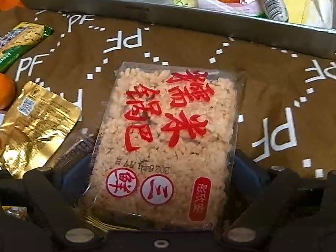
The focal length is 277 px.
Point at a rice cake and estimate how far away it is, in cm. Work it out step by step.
Location: (165, 149)
Endpoints: (97, 136), (232, 158)
Apparent size = √((232 − 97)² + (158 − 136)²) = 137 px
Real size ≈ 6.6 cm
Depth = focal length × real size ÷ apparent size = 277 × 6.6 ÷ 137 = 13.3 cm
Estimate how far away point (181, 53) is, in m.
0.204
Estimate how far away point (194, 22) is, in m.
0.212
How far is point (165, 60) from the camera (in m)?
0.202
